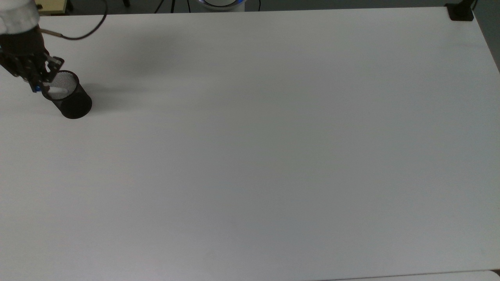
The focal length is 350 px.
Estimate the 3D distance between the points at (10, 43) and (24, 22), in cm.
5.5
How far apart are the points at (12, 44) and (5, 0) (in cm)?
9.3
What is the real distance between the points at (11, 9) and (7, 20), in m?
0.024
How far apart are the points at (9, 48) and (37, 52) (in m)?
0.047
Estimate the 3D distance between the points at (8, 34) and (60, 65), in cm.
10.4
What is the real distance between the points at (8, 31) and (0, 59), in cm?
12.5
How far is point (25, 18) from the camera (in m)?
0.603
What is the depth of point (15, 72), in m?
0.719
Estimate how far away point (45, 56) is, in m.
0.693
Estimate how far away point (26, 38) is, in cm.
63.3
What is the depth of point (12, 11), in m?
0.579
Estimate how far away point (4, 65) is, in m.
0.706
